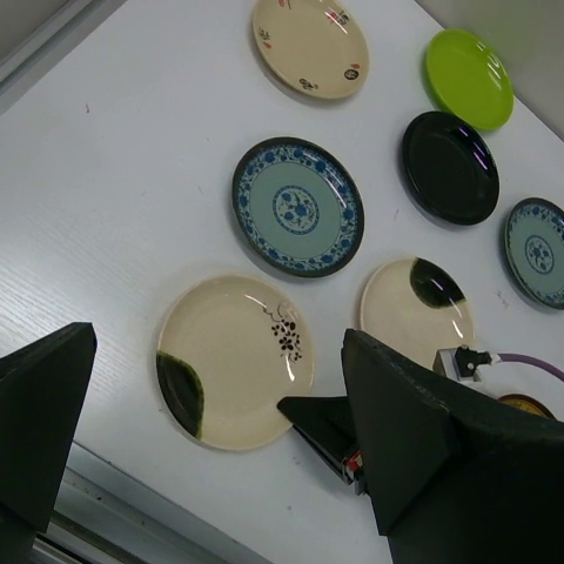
fingertip plane to the cream plate @ <415, 308>: 0.22 meters
L/R of the cream plate @ <415, 308> w.r.t. gripper: right
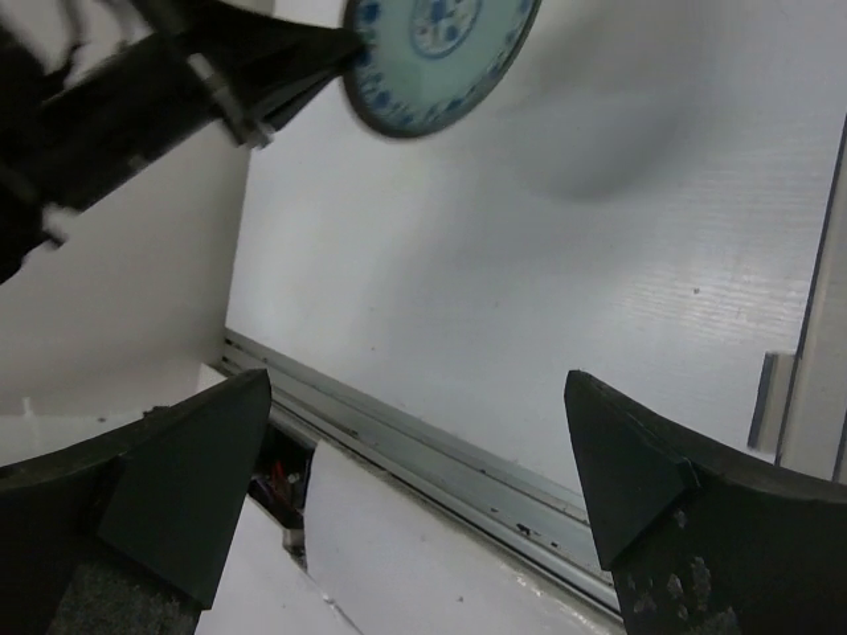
fingertip plane to the plate @ <437, 56>: 0.21 meters
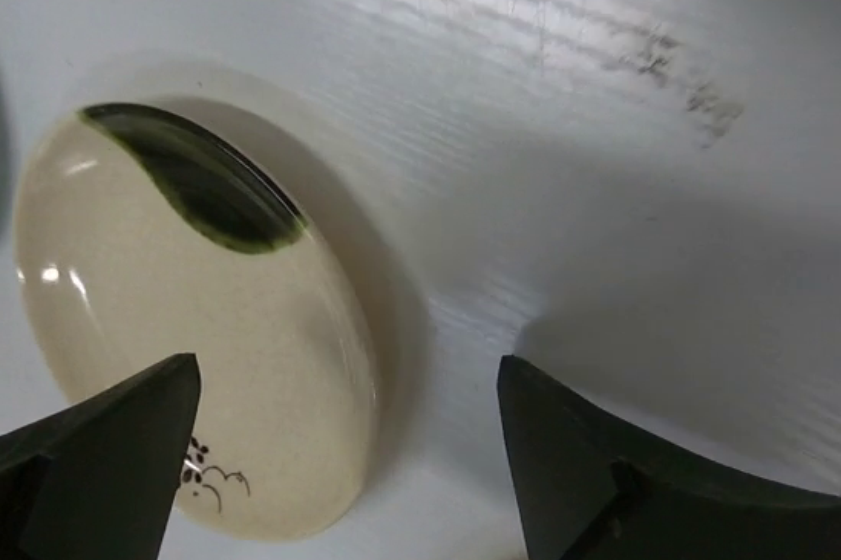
fingertip plane to the plate @ <160, 245>: 0.07 meters
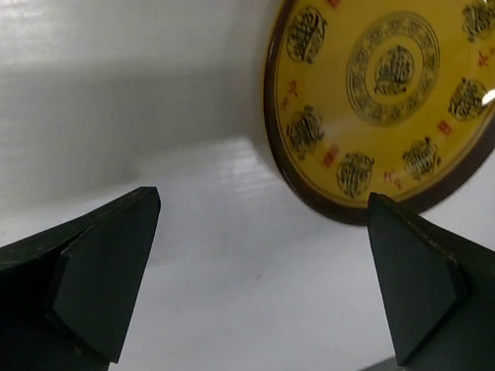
fingertip plane to the amber-brown patterned plate @ <399, 56>: 0.07 meters
